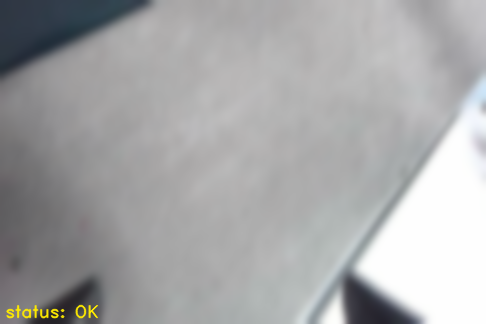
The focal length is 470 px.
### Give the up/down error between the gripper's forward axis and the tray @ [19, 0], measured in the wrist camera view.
You need 2.8 inches up.

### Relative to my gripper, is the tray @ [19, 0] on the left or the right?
From what I can see, left.

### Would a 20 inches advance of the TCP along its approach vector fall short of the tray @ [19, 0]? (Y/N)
N

